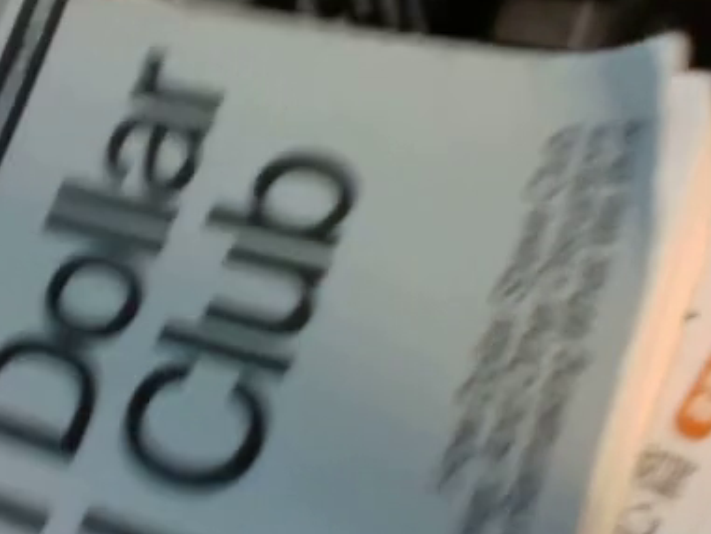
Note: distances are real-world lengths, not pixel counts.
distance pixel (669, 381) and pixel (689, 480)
approx 0.014 m
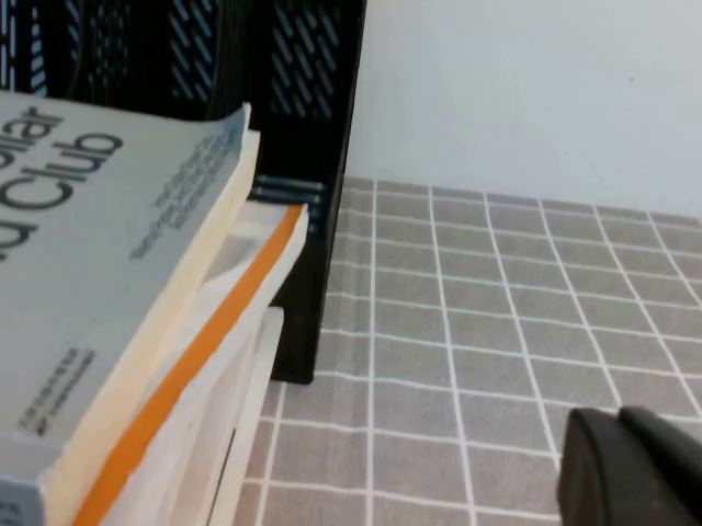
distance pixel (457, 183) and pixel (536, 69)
approx 0.109 m
